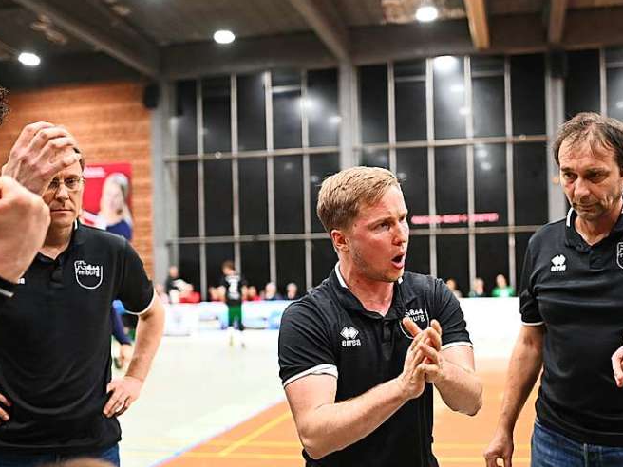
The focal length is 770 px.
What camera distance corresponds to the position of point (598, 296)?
2.98 m

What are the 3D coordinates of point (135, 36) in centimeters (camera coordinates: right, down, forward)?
(-524, -584, 2329)

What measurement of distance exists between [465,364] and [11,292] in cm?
161

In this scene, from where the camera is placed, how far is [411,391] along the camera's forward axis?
2147mm

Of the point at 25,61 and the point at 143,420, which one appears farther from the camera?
the point at 25,61

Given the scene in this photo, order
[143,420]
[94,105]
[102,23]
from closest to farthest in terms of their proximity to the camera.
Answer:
[143,420], [102,23], [94,105]

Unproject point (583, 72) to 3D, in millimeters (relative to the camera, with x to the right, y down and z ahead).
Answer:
(7731, -4554, 22263)

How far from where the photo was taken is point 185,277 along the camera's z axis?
24.8 m

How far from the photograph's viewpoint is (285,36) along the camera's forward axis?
23.8 meters

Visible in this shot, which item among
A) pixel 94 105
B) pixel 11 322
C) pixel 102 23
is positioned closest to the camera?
pixel 11 322

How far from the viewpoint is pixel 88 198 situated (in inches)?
994

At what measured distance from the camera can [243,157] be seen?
2463cm

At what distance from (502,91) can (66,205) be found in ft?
69.7

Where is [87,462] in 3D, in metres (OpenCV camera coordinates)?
(-0.34, 0.34, 1.13)

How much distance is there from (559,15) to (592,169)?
1846 cm

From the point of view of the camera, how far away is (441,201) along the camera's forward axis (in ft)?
76.4

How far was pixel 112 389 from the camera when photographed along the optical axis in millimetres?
3296

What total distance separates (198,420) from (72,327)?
6.18 m

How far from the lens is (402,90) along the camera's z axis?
23609 mm

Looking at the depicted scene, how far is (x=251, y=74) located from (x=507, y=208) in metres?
8.95

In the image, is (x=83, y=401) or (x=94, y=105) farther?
(x=94, y=105)

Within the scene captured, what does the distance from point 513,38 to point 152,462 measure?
61.0 feet

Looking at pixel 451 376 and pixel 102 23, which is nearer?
pixel 451 376
